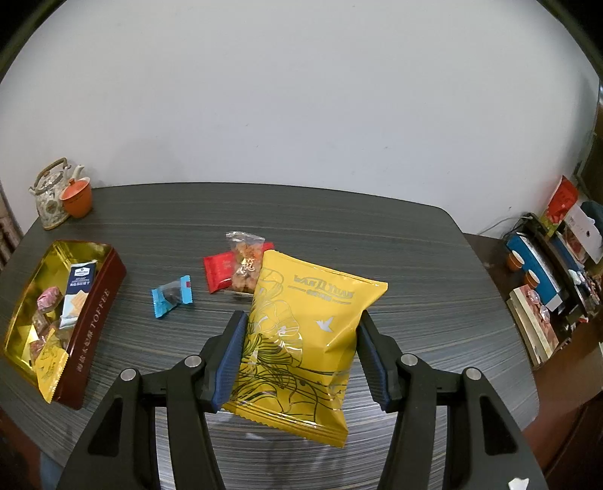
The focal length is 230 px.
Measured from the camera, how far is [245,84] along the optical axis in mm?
336

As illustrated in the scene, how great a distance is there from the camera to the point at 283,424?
8.3 centimetres

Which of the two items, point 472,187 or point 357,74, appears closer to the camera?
point 357,74

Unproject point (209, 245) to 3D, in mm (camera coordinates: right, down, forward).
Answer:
(-143, -16, 345)

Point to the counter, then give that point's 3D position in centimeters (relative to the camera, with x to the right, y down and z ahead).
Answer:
(396, 241), at (18.2, -2.6, 41.7)

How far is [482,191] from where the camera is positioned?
0.518 m

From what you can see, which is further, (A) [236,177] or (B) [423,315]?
(A) [236,177]

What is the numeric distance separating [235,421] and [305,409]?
0.505 feet

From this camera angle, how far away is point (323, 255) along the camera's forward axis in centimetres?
36.5

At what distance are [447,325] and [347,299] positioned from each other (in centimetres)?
28.7

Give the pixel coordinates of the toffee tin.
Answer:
[102, 298]

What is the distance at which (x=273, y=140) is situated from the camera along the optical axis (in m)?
0.425

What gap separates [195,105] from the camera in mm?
350

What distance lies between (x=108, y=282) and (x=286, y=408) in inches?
11.60

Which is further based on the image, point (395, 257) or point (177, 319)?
point (395, 257)

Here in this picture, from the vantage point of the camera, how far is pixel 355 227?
427 millimetres

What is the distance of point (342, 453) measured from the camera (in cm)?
16.9

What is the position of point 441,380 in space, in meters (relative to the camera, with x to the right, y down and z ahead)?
(0.050, 0.044, 0.062)

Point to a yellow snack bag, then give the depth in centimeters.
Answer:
(305, 332), 10.0 centimeters

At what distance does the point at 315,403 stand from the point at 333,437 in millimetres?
20
